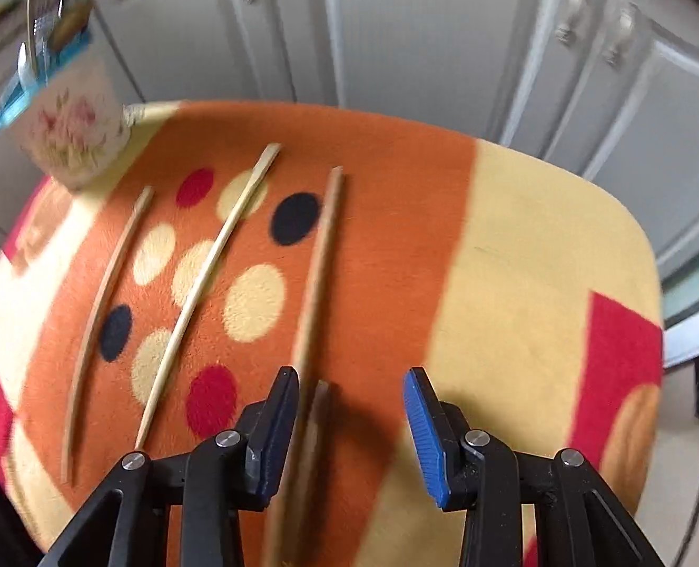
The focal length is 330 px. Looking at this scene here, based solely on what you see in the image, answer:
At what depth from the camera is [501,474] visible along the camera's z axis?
2.40 inches

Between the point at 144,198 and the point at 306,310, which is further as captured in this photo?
the point at 144,198

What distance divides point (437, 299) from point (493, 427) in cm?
6.7

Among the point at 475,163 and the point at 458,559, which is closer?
the point at 458,559

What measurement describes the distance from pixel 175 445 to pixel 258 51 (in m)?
0.576

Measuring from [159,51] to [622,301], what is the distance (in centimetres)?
80.9

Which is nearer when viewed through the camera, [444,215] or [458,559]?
[458,559]

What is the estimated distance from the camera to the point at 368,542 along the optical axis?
10.7cm

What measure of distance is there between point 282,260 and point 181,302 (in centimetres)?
6.0

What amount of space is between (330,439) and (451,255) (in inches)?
4.22

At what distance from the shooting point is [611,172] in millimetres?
387

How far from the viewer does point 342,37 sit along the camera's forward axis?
1.253 feet

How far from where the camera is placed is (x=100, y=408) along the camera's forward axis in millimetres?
134

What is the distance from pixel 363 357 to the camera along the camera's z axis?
0.468 feet

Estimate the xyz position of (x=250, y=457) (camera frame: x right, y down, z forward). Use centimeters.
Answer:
(-2.5, 4.4, 7.1)

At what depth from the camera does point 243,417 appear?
0.299ft

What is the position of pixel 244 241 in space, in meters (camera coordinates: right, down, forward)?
(-0.058, -0.024, 0.172)

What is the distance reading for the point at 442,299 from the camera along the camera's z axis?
0.499 ft

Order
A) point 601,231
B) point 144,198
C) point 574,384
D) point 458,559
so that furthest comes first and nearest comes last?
point 144,198, point 601,231, point 574,384, point 458,559

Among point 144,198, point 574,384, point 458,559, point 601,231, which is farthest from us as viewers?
point 144,198

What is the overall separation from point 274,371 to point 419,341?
68mm

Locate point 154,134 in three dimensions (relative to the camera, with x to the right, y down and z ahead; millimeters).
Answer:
(-173, -135, 231)

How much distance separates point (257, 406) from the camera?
0.096 meters
